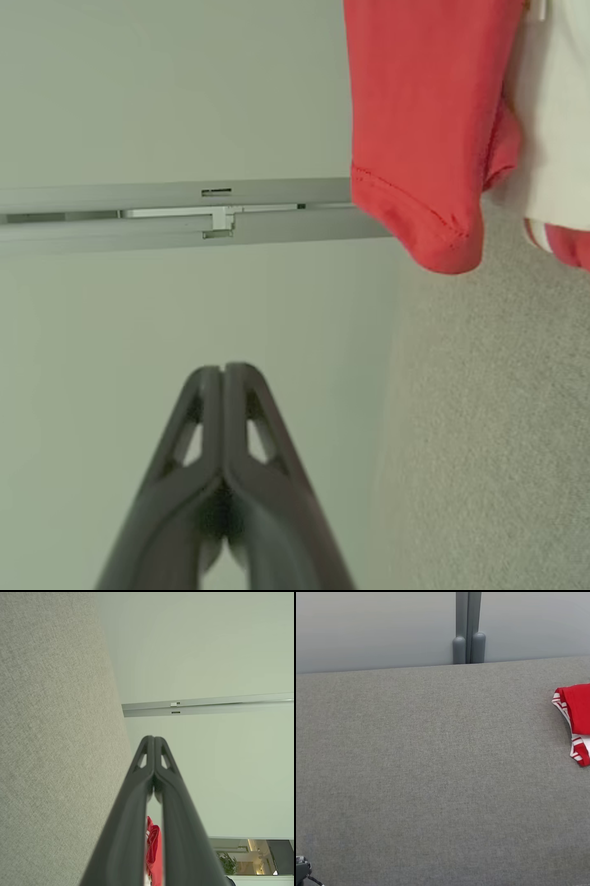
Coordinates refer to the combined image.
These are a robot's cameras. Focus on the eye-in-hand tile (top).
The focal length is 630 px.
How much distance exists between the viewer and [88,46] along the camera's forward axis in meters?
0.519

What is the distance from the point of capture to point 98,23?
0.515 metres

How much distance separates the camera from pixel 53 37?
20.11 inches

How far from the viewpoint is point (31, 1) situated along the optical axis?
49.9 centimetres

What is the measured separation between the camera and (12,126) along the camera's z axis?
1.730 feet

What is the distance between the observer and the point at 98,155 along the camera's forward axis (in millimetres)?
551
